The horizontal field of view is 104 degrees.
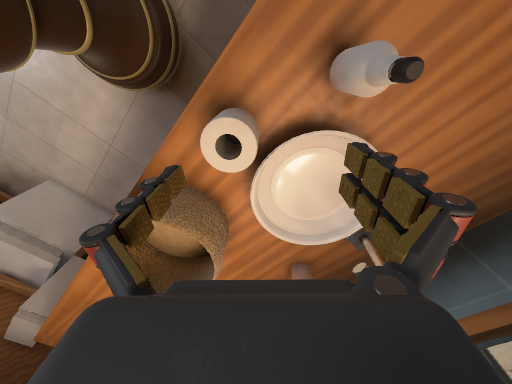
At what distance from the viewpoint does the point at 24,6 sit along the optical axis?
45.1cm

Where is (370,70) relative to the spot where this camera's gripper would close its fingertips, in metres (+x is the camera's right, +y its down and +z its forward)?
(0.139, -0.136, 0.082)

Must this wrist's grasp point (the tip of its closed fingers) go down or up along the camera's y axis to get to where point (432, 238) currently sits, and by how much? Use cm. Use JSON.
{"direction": "down", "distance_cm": 3.3}

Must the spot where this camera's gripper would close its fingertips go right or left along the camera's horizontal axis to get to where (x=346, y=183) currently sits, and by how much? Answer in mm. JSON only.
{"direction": "right", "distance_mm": 67}

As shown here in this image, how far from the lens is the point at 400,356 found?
3.7 centimetres

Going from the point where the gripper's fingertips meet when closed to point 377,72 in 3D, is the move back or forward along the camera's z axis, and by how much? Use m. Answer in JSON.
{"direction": "forward", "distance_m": 0.070}

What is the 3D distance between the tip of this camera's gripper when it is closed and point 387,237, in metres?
0.10

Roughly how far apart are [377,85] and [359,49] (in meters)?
0.06

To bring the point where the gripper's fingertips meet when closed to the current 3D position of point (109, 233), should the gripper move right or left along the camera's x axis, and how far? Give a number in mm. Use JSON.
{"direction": "left", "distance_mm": 76}

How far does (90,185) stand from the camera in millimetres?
1579

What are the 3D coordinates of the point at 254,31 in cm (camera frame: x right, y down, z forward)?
(-0.3, -27.8, 34.4)

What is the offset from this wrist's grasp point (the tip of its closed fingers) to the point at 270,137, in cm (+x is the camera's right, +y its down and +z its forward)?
(2.7, -10.3, 27.0)

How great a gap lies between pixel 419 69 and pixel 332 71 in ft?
0.57

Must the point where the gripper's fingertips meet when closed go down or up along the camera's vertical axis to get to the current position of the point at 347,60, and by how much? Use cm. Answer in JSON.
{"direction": "up", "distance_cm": 17.3}

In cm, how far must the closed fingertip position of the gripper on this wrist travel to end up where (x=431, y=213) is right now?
11.4

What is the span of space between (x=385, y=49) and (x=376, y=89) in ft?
0.15

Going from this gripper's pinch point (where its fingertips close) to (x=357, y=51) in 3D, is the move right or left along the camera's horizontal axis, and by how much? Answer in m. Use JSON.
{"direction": "right", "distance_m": 0.132}

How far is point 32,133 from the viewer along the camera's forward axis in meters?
1.38

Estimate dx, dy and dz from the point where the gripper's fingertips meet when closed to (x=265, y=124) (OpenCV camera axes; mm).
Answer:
(15, -127, 256)

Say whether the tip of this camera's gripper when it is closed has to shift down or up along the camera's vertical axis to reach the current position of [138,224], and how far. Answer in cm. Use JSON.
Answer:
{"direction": "down", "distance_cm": 3.5}
